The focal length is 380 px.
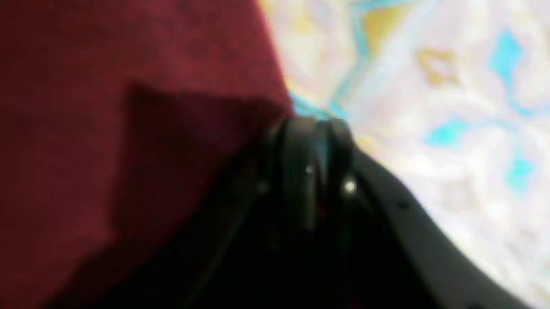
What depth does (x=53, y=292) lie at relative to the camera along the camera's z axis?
11.1 centimetres

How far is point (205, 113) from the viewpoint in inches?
4.33

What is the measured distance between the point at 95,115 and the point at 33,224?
0.114 feet

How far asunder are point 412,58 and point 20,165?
0.113m

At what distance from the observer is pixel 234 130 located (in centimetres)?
11.1

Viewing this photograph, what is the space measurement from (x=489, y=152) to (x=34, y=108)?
0.133 m

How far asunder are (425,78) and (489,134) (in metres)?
0.029

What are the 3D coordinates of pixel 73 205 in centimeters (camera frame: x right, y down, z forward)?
(-5.5, 1.4, 10.9)

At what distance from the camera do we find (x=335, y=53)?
11.0cm

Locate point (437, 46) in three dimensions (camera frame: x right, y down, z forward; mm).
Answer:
(49, -33, 111)

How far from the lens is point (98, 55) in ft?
0.347

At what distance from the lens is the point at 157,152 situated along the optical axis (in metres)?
0.110

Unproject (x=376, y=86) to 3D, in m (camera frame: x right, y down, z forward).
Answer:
(0.031, -0.021, 0.112)

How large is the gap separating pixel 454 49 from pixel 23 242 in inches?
5.33

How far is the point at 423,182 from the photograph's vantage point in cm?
11.7

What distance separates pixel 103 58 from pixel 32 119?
2.4 centimetres

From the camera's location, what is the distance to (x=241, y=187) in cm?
8.8

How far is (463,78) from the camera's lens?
0.113 meters
